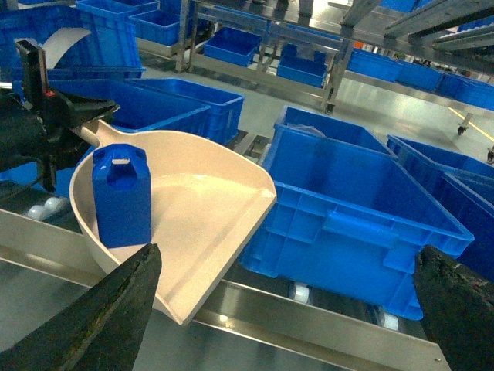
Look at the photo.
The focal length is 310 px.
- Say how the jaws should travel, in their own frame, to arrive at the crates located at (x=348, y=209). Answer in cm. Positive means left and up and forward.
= -12.5, -17.3, 29.4
